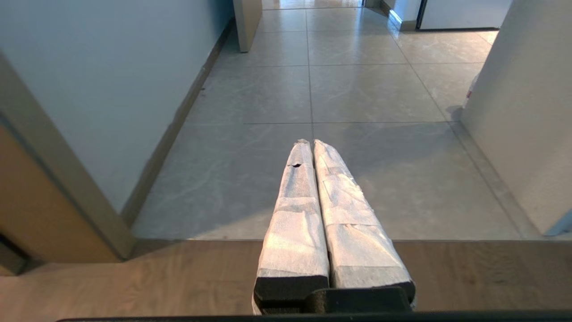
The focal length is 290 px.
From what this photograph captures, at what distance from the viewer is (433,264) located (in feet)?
2.62

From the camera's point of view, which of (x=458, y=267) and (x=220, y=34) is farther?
(x=220, y=34)

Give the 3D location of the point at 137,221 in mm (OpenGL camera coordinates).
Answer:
(-473, -177, -943)

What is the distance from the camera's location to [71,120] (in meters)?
0.70

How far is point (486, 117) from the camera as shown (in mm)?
1099

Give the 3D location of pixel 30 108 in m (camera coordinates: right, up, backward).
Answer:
(-0.481, 0.112, -0.552)

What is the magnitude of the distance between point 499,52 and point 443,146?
1.230ft

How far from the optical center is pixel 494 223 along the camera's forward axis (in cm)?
88.9

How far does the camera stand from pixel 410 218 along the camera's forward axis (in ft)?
3.00

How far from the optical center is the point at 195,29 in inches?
59.77

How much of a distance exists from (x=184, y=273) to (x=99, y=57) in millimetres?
639

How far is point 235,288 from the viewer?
0.77 m

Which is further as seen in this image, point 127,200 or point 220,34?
point 220,34

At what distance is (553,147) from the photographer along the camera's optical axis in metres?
0.80

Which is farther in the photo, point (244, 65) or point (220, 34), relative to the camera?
point (220, 34)

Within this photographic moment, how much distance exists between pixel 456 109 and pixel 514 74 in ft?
1.34

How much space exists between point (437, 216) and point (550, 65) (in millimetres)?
530

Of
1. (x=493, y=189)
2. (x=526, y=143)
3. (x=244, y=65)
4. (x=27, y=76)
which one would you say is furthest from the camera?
(x=244, y=65)

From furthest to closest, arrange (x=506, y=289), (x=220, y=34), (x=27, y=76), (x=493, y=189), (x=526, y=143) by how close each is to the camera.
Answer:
(x=220, y=34) > (x=493, y=189) > (x=526, y=143) > (x=506, y=289) > (x=27, y=76)

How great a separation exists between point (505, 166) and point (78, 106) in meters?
1.32

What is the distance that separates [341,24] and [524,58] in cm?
163.3

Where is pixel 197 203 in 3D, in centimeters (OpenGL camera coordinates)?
(-29.2, -12.6, -98.9)

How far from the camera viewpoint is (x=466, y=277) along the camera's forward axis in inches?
30.36
